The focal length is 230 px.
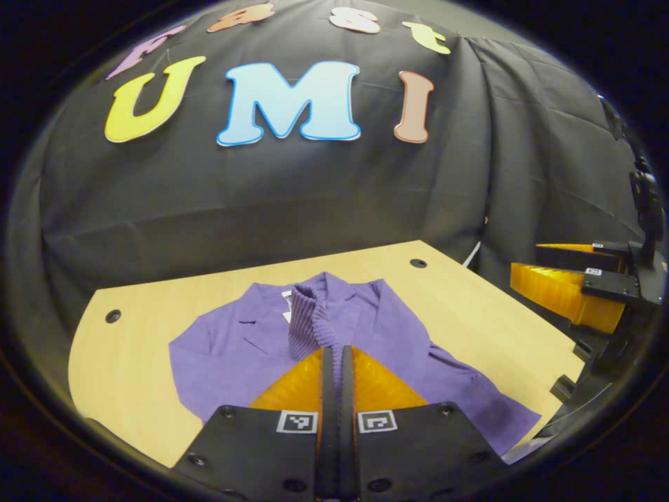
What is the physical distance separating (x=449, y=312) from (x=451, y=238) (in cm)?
50.6

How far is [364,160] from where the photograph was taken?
618mm

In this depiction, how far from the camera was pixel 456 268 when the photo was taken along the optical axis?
0.632m

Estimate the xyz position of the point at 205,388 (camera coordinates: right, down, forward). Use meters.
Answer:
(-0.204, 0.242, 0.237)

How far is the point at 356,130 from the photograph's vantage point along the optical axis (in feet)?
1.849

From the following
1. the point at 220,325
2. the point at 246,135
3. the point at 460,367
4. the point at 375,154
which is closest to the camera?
the point at 460,367

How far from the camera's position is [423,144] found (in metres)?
0.665

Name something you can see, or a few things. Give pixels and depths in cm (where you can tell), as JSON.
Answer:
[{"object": "purple jacket", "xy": [239, 341], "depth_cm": 35.1}, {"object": "light wooden table", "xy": [120, 369]}]

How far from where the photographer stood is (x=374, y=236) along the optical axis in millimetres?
755

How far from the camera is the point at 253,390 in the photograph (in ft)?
0.794

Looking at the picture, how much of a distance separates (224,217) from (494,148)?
0.973m

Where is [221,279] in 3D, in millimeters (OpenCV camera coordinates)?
(-307, 87, 542)

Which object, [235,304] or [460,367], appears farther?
[235,304]

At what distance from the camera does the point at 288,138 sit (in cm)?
51.3

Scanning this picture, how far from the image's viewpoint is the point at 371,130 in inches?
22.77

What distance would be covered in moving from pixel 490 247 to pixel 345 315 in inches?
26.50

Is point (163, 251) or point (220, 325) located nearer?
point (220, 325)

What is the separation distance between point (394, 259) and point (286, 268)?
33.7 cm
